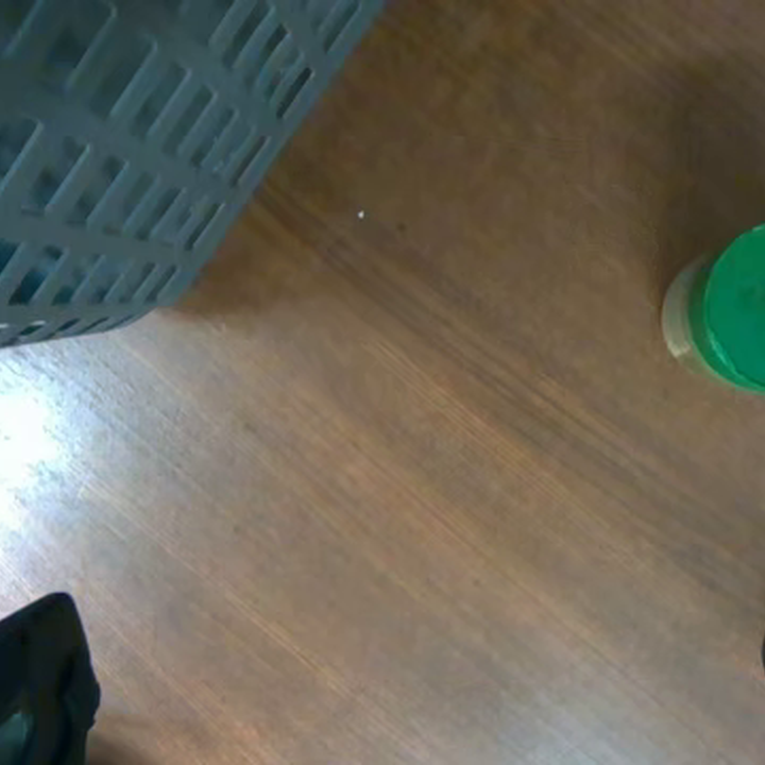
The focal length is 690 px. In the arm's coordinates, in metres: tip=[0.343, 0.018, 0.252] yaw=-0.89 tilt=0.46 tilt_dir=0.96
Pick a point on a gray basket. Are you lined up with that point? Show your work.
Gray basket: at (15, 147)
Spot straight below the gripper: (499, 441)
Error right in the picture ~ -0.127 m
Error up in the picture ~ 0.096 m
Picture right, in the arm's axes = (cos(yaw), sin(yaw)) = (cos(-0.89), sin(-0.89)) = (0.629, -0.777)
Picture up, in the arm's axes = (-sin(yaw), cos(yaw)) = (0.777, 0.629)
Move = error right * picture right + error up * picture up = -0.127 * (0.629, -0.777) + 0.096 * (0.777, 0.629) = (-0.005, 0.159) m
New position = tip + move = (0.343, 0.018) + (-0.005, 0.159) = (0.338, 0.177) m
Distance to move = sqrt((-0.005)**2 + 0.159**2) = 0.159 m
Lined up (within 0.02 m)? 0.159 >= 0.02, so no
